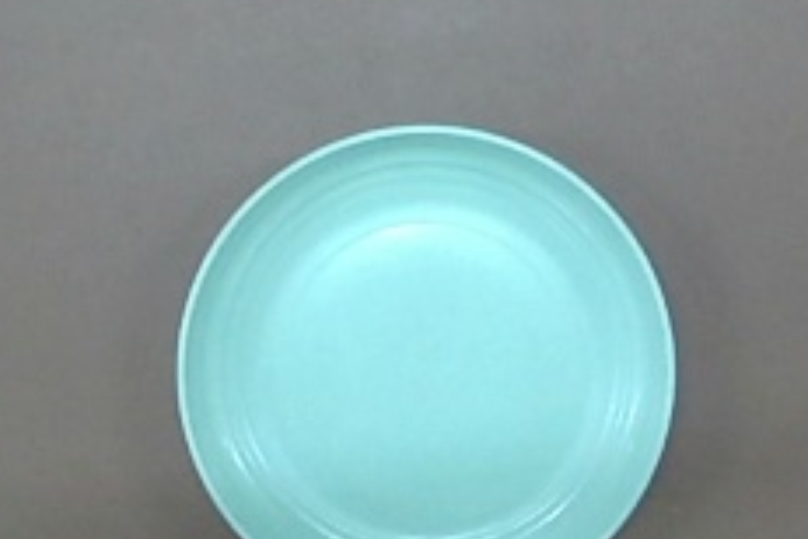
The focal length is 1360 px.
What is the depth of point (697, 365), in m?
0.562
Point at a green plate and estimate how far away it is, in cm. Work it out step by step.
Pixel: (424, 327)
Endpoints: (180, 372), (673, 372)
Size in pixels = 673 - 180 = 493 px
Real size ≈ 19.6 cm
Depth = focal length × real size / size in pixels = 1360 × 19.6 / 493 = 54.1 cm
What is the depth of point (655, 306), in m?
0.534
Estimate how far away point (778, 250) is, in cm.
55.8
